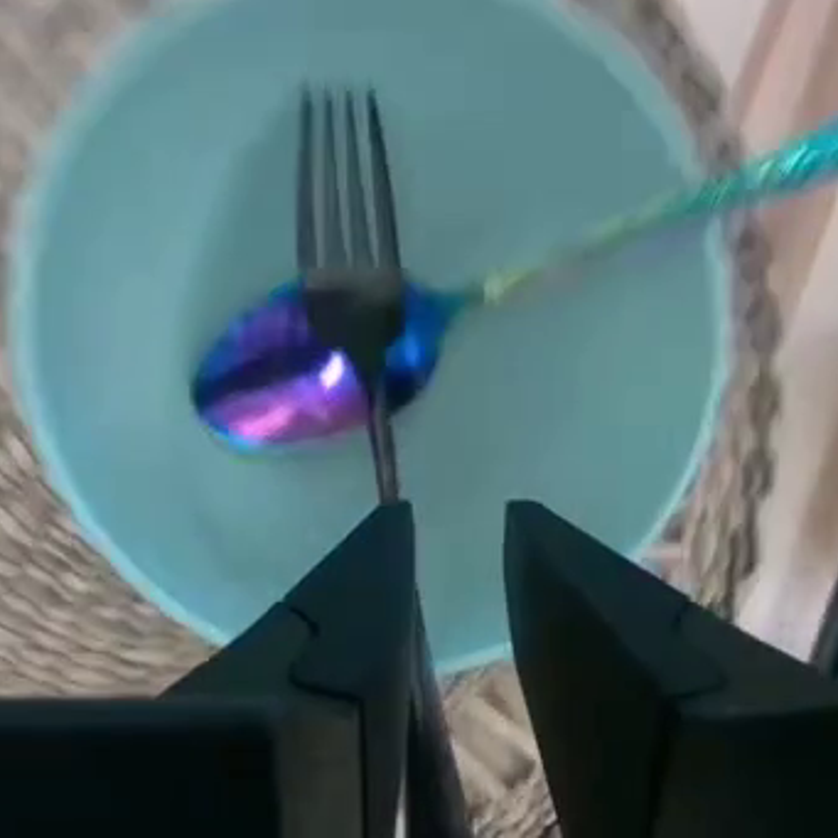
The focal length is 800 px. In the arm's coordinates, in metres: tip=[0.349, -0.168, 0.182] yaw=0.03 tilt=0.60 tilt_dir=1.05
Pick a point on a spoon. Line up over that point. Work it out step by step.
Spoon: pixel (278, 394)
Where the gripper would land: (303, 537)
Gap right in the picture ≈ -0.006 m
Gap up in the picture ≈ 0.037 m
Picture right, in the arm's axes = (cos(yaw), sin(yaw)) = (cos(0.03), sin(0.03)) = (1.000, 0.030)
Picture up, in the arm's axes = (-sin(yaw), cos(yaw)) = (-0.030, 1.000)
Move = gap right · picture right + gap up · picture up = -0.006 · (1.000, 0.030) + 0.037 · (-0.030, 1.000) = (-0.007, 0.037) m
New position = tip + move = (0.349, -0.168) + (-0.007, 0.037) = (0.342, -0.131) m
Length of the move = √((-0.007)² + 0.037²) = 0.038 m
Already lined up (within 0.02 m)? 0.038 ≥ 0.02, so no
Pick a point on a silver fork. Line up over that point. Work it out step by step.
Silver fork: pixel (350, 259)
Where the gripper would land: (303, 537)
Gap right in the picture ≈ 0.008 m
Gap up in the picture ≈ 0.070 m
Picture right, in the arm's axes = (cos(yaw), sin(yaw)) = (cos(0.03), sin(0.03)) = (1.000, 0.030)
Picture up, in the arm's axes = (-sin(yaw), cos(yaw)) = (-0.030, 1.000)
Move = gap right · picture right + gap up · picture up = 0.008 · (1.000, 0.030) + 0.070 · (-0.030, 1.000) = (0.006, 0.070) m
New position = tip + move = (0.349, -0.168) + (0.006, 0.070) = (0.355, -0.098) m
Length of the move = √(0.006² + 0.070²) = 0.070 m
Already lined up (within 0.02 m)? 0.070 ≥ 0.02, so no
